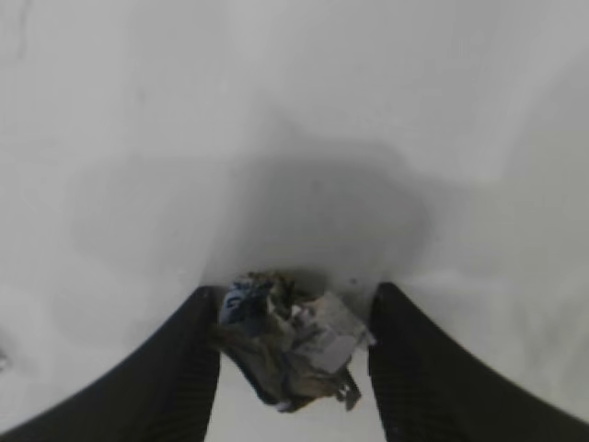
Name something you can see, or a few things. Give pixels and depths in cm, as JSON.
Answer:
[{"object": "paper scrap", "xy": [290, 345], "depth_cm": 9.8}]

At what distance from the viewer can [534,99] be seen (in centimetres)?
10.2

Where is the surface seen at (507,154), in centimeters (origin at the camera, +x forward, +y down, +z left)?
(10.6, -1.2, -4.9)

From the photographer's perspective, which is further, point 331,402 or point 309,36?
point 331,402

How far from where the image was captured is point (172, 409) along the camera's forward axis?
0.077 meters

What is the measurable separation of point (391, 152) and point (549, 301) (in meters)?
0.059

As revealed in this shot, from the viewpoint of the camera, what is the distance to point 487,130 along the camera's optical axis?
0.342 feet

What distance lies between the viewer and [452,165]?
0.107 metres

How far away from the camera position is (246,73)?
0.099 m

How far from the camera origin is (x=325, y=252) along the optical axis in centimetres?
11.3

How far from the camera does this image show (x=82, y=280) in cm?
11.5

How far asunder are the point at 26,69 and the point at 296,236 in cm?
7.1

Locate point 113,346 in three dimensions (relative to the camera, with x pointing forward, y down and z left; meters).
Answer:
(0.122, 0.038, 0.049)

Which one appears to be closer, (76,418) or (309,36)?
(76,418)

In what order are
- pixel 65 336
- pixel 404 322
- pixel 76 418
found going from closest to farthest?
1. pixel 76 418
2. pixel 404 322
3. pixel 65 336

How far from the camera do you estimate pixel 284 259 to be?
114mm

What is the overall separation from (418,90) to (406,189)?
0.023 metres

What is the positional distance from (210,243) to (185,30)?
0.049 meters
